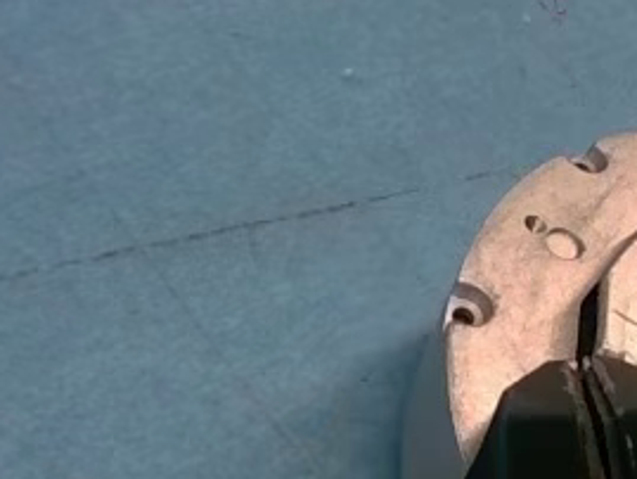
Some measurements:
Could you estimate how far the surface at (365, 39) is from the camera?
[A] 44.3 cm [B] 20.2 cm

[B] 20.2 cm

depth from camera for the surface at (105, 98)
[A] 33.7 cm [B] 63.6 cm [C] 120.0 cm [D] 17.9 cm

[D] 17.9 cm

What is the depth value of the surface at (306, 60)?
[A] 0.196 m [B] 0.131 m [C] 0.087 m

[A] 0.196 m

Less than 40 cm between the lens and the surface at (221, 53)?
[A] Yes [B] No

[A] Yes

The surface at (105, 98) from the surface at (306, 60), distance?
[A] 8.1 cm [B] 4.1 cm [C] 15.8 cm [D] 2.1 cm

[B] 4.1 cm

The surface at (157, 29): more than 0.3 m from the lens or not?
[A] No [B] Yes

[A] No

